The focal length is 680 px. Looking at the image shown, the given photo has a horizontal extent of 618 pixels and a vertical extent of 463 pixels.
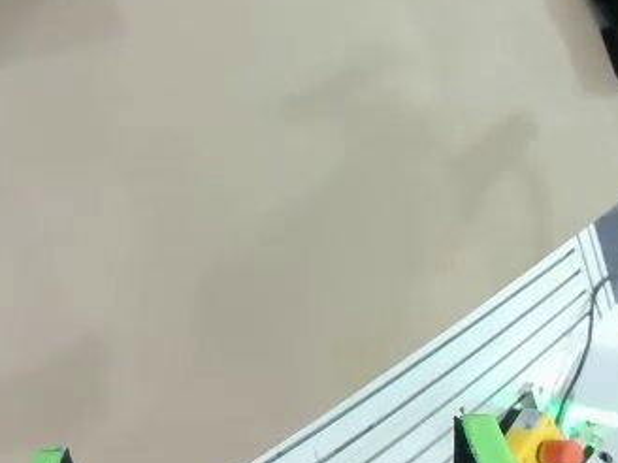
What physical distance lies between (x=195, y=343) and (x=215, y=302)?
3.0 centimetres

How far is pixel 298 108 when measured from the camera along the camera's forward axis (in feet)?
1.58

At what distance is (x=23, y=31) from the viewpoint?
376mm

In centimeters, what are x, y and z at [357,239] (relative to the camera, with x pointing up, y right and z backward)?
(-0.6, 3.5, -50.1)

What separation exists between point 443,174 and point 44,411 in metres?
0.36

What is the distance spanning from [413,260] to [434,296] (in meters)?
0.04

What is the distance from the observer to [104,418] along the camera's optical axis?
38.4 centimetres

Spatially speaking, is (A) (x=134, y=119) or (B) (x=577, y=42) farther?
(B) (x=577, y=42)

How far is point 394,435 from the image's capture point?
2.232ft

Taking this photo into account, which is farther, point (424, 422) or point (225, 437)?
point (424, 422)

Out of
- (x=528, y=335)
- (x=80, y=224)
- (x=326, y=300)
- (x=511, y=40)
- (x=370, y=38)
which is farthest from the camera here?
(x=528, y=335)

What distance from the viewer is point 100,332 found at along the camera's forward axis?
15.29 inches

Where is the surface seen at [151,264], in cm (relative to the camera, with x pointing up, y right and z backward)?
(-2.0, -9.6, -41.0)

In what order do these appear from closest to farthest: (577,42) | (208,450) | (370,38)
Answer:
(208,450) < (370,38) < (577,42)

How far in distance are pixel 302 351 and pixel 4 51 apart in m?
0.28

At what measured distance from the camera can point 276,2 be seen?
482mm

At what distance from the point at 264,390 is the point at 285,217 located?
0.12 metres

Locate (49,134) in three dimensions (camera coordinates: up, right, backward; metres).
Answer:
(0.058, -0.152, -0.382)

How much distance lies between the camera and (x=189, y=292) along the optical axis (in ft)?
1.39

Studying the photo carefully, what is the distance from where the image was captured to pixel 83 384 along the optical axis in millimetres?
379

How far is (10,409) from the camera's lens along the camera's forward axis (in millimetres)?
353

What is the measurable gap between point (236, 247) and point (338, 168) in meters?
0.10

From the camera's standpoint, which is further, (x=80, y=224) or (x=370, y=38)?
(x=370, y=38)
